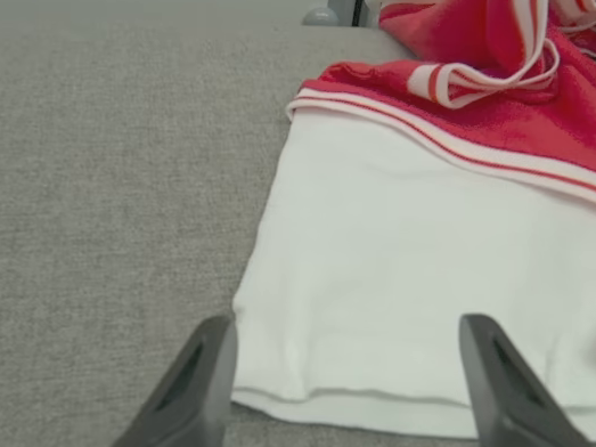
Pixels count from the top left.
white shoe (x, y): Not visible.
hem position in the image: x=362, y=411
